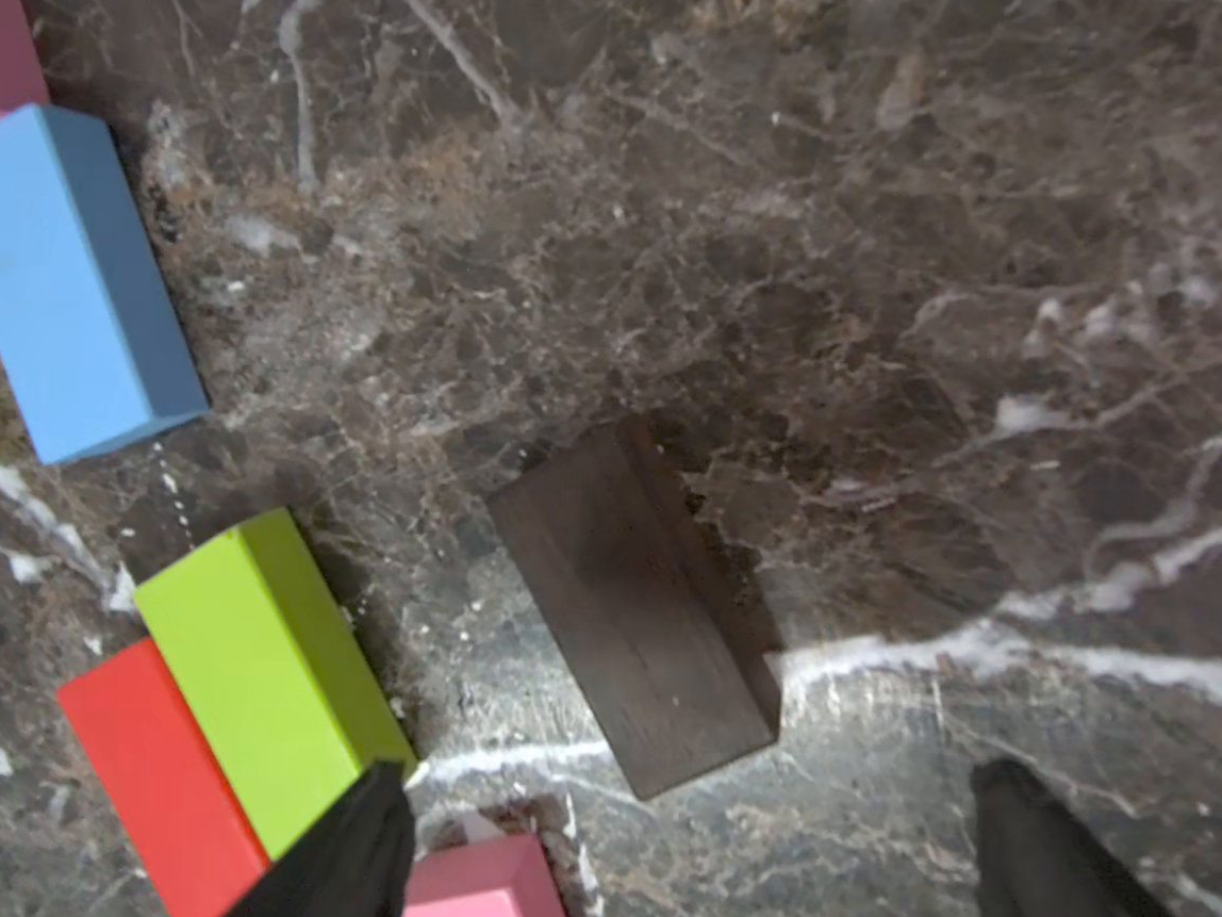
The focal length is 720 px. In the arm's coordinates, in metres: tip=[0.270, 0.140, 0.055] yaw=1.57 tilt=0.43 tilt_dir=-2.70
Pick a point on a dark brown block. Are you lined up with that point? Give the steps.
Dark brown block: at (628, 583)
Spot straight below the gripper: (727, 693)
Gap right in the picture ≈ -0.018 m
Gap up in the picture ≈ 0.017 m
Picture right, in the arm's axes = (cos(yaw), sin(yaw)) = (cos(1.57), sin(1.57)) = (0.001, 1.000)
Picture up, in the arm's axes = (-sin(yaw), cos(yaw)) = (-1.000, 0.001)
Move = gap right × picture right + gap up × picture up = -0.018 × (0.001, 1.000) + 0.017 × (-1.000, 0.001) = (-0.017, -0.018) m
New position = tip + move = (0.270, 0.140) + (-0.017, -0.018) = (0.253, 0.122) m
Distance to move = √((-0.017)² + (-0.018)²) = 0.025 m
Lined up (within 0.02 m)? 0.025 ≥ 0.02, so no
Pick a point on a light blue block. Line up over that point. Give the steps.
Light blue block: at (32, 187)
Spot straight below the gripper: (727, 693)
Gap right in the picture ≈ -0.133 m
Gap up in the picture ≈ 0.084 m
Picture right, in the arm's axes = (cos(yaw), sin(yaw)) = (cos(1.57), sin(1.57)) = (0.001, 1.000)
Picture up, in the arm's axes = (-sin(yaw), cos(yaw)) = (-1.000, 0.001)
Move = gap right × picture right + gap up × picture up = -0.133 × (0.001, 1.000) + 0.084 × (-1.000, 0.001) = (-0.084, -0.133) m
New position = tip + move = (0.270, 0.140) + (-0.084, -0.133) = (0.186, 0.007) m
Distance to move = √((-0.084)² + (-0.133)²) = 0.157 m
Lined up before the move (within 0.02 m)? 0.157 ≥ 0.02, so no
